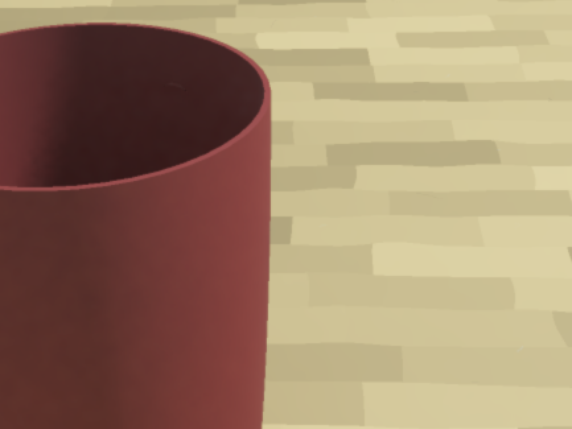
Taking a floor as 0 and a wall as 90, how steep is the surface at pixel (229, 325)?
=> ~88 deg
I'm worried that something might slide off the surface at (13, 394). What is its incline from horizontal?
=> ~89 deg
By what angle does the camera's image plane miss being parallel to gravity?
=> ~30 deg
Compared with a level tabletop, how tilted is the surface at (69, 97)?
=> ~90 deg
